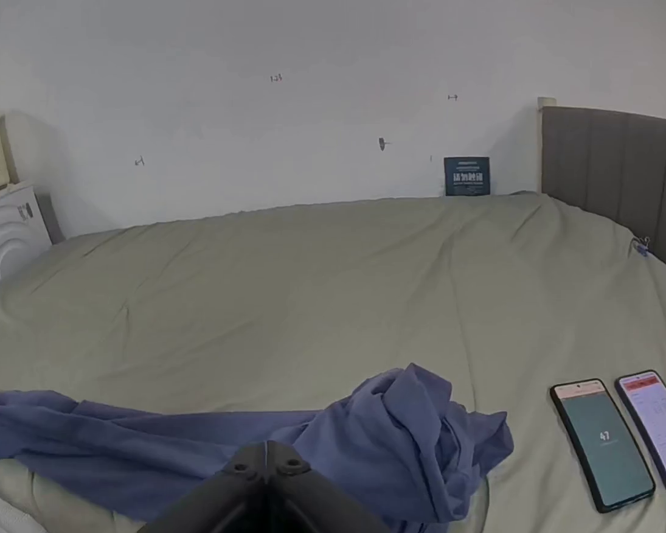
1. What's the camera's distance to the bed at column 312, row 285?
23.9 inches
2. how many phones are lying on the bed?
there are two phones on the bed.
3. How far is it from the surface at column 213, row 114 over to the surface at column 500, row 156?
42.3 inches
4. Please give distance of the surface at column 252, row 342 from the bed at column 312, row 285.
6.9 inches
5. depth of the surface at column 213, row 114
46.4 inches
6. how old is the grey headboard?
i can't tell its age from a photo.
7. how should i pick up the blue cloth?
pinch a raised fold and lift gently
